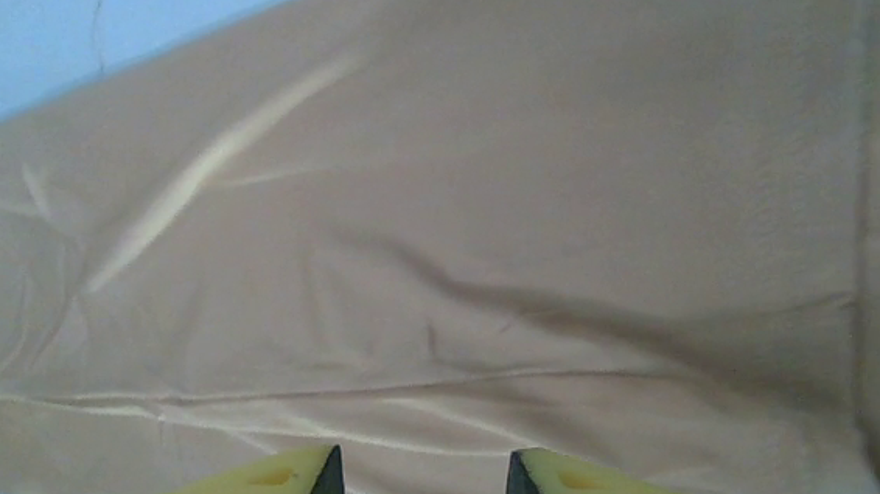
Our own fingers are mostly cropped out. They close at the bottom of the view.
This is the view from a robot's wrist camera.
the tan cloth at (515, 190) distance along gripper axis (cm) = 8.7
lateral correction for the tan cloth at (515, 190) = right
